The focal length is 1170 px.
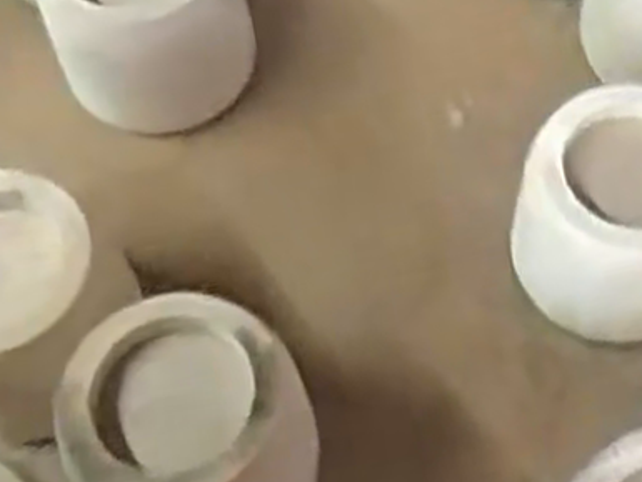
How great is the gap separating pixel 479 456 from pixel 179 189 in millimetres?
291

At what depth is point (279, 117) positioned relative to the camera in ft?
2.882

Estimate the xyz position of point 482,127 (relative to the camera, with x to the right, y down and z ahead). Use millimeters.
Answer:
(118, -83, 845)

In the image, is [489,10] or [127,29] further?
[489,10]

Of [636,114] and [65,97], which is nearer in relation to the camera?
[636,114]

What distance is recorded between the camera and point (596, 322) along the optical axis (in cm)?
72.8

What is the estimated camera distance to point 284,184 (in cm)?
84.6

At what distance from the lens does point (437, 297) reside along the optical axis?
77.1 cm

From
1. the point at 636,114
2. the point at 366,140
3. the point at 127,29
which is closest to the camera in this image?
the point at 636,114

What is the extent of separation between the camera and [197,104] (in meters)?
0.844

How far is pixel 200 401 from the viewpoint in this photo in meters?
0.694

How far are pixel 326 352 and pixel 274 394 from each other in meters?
0.135

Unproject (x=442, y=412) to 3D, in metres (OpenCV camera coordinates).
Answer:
(0.078, 0.109, 0.749)

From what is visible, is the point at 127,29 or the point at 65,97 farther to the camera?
the point at 65,97

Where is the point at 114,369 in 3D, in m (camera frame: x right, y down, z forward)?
(-0.111, 0.069, 0.662)

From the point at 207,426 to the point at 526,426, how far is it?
19.9cm

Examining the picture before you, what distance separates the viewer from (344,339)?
30.54 inches

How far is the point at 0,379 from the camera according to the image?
0.812m

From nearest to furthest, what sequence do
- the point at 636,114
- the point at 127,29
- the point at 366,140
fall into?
the point at 636,114 → the point at 127,29 → the point at 366,140

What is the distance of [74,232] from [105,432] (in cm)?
12.7

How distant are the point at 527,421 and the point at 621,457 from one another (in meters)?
0.127

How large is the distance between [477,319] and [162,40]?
0.914 feet

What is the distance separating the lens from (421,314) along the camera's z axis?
0.770 m
